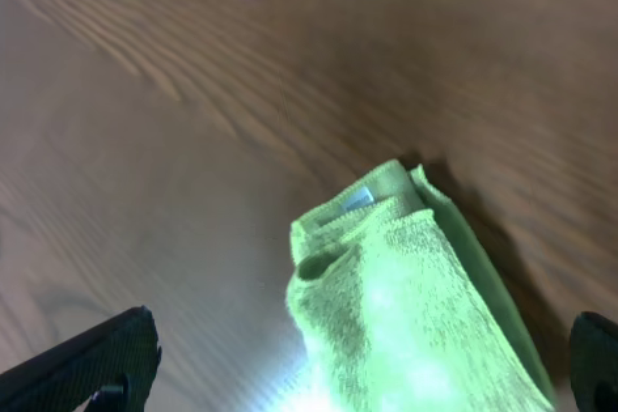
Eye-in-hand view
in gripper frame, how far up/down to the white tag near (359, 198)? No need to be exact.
It's 0.05m down in the gripper's frame.
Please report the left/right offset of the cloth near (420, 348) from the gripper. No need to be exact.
About 0.03m right, I think.
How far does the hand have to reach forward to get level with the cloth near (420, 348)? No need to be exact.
The cloth near (420, 348): 0.09m.
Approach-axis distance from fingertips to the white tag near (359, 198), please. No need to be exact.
0.17m in the pointing direction.
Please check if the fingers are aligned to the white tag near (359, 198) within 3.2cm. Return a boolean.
False
